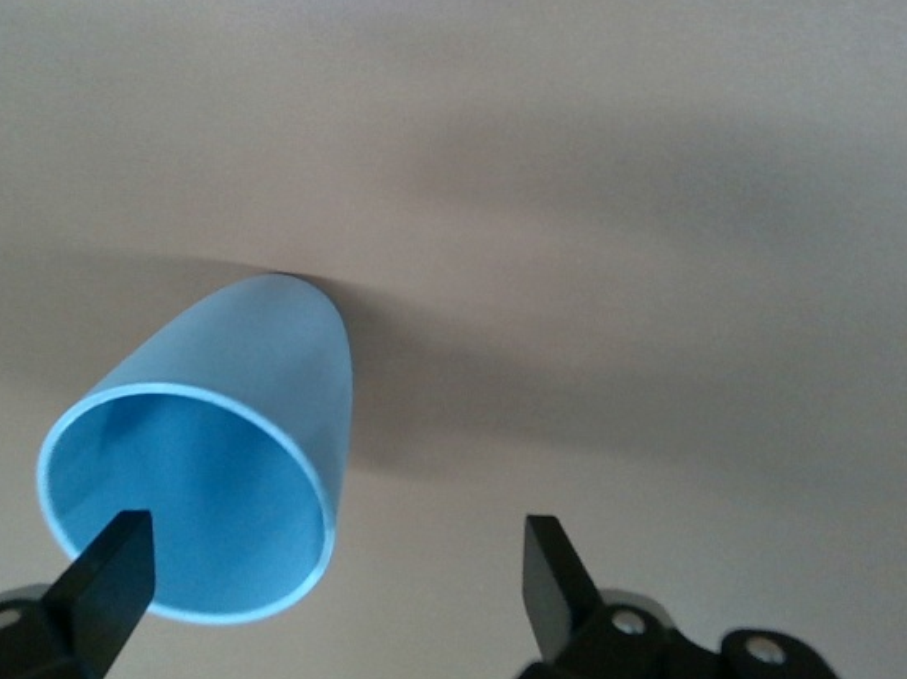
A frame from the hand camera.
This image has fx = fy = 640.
Looking down the gripper's axis, the fingertips are behind the cup @ 212,458 by 6.4 cm.
The lateral correction needed for the cup @ 212,458 is to the left.
